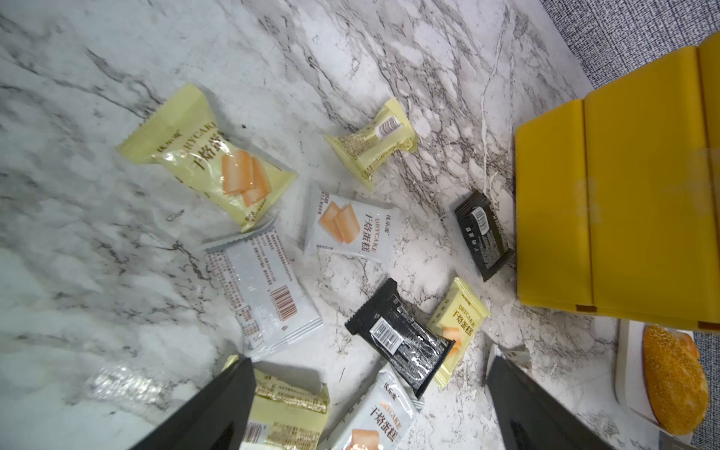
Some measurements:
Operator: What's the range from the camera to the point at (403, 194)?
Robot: 24.1cm
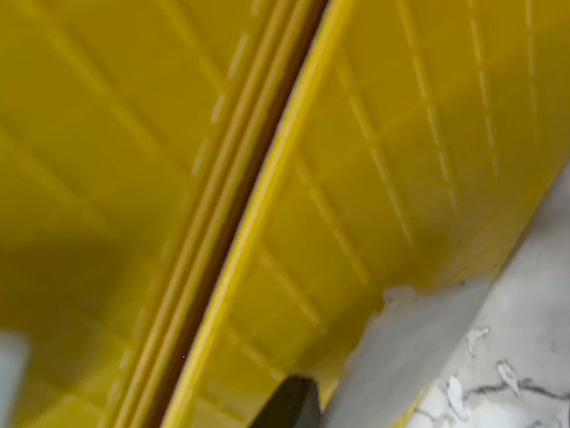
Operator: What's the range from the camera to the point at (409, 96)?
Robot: 7.3cm
